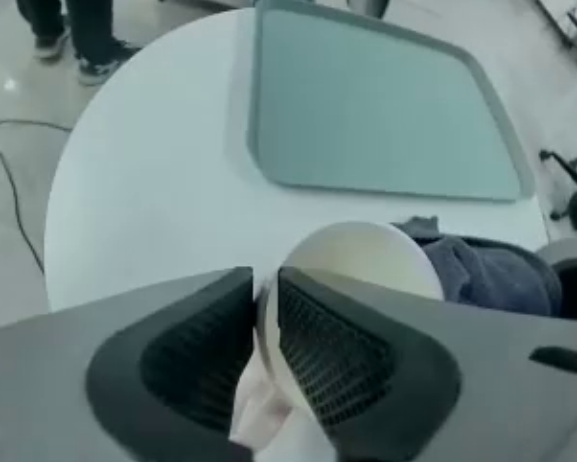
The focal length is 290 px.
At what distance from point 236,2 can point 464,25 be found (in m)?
1.927

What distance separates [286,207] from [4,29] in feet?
4.986

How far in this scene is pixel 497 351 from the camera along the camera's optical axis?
0.192 feet

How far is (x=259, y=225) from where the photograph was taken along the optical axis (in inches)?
8.31

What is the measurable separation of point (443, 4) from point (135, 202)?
2729 mm

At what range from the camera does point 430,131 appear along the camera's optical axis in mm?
286

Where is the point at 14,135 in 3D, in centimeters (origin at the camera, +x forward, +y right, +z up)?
(69.2, -90.8, 24.2)

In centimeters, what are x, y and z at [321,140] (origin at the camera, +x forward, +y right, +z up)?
(24.4, 2.9, 7.7)

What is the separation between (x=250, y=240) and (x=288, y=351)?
9.7cm

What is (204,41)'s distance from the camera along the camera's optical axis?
23.4cm

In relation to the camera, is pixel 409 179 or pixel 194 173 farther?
pixel 409 179

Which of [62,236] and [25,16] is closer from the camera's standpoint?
[62,236]

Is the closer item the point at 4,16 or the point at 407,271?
the point at 407,271

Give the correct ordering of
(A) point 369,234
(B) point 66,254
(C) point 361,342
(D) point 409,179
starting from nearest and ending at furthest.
(C) point 361,342 → (A) point 369,234 → (B) point 66,254 → (D) point 409,179

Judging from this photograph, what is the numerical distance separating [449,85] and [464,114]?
47 mm

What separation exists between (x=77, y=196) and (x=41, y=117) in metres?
0.934

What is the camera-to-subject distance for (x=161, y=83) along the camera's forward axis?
21.3 cm

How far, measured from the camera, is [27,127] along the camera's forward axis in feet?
2.332

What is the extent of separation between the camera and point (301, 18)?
0.280 m

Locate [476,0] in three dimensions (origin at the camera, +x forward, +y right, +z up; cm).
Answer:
(197.3, 194.6, 205.1)

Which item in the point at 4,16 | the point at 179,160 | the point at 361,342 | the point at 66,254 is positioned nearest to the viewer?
the point at 361,342

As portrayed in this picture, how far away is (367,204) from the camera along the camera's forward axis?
0.239 meters

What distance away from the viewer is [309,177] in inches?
9.14
